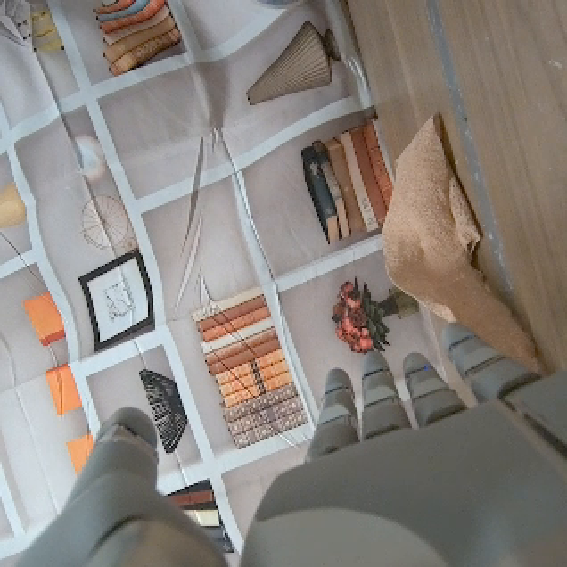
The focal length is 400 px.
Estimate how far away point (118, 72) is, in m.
0.539
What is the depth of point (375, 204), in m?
0.533
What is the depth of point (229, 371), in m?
0.544
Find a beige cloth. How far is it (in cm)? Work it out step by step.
Pixel: (432, 238)
Edges: (397, 283), (474, 250)
Apparent size = sqrt((474 - 397)^2 + (283 - 250)^2) = 84 px
Actual size: about 6.0 cm
Distance from the camera = focal length * actual size / apparent size = 400 * 6.0 / 84 = 28.6 cm
